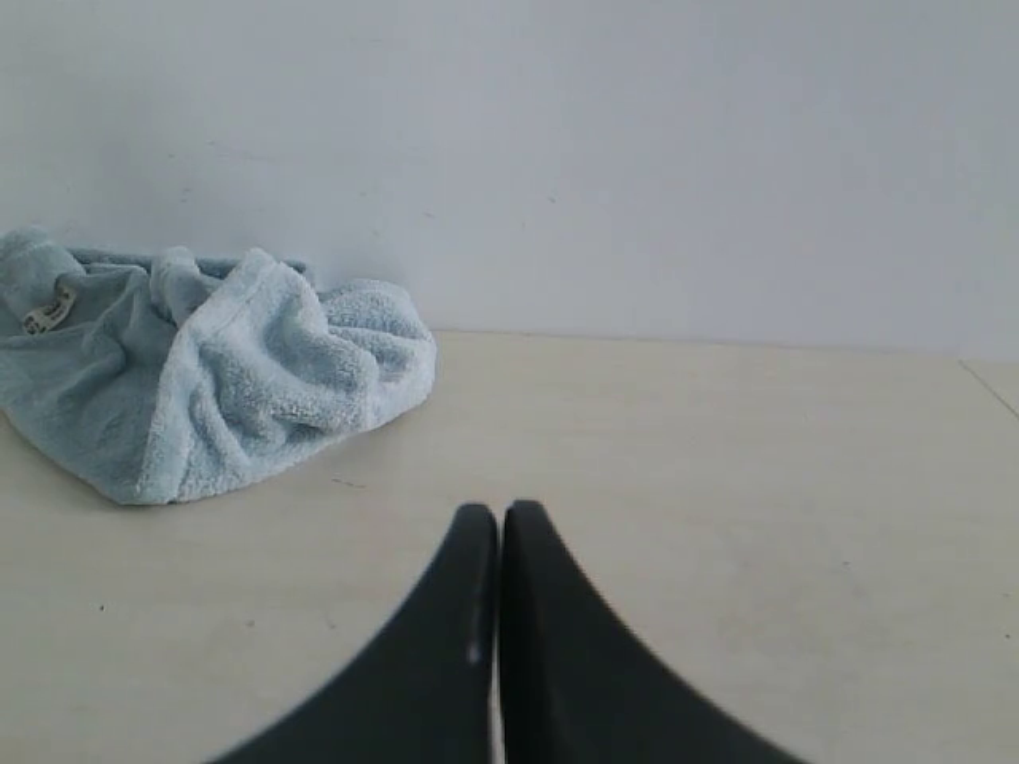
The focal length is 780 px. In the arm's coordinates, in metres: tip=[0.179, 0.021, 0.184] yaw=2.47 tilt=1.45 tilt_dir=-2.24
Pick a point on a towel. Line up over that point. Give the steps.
Towel: pixel (209, 374)
Spot straight below the gripper: below the picture
Gap right in the picture ≈ -0.173 m
Gap up in the picture ≈ 0.314 m
Picture right, in the arm's axes = (cos(yaw), sin(yaw)) = (cos(2.47), sin(2.47)) = (-0.783, 0.622)
Picture up, in the arm's axes = (-sin(yaw), cos(yaw)) = (-0.622, -0.783)
Move = gap right × picture right + gap up × picture up = -0.173 × (-0.783, 0.622) + 0.314 × (-0.622, -0.783) = (-0.060, -0.353) m
New position = tip + move = (0.179, 0.021) + (-0.060, -0.353) = (0.119, -0.332) m
Length of the move = √((-0.060)² + (-0.353)²) = 0.358 m
Lined up to begin with (within 0.02 m)? 0.358 ≥ 0.02, so no
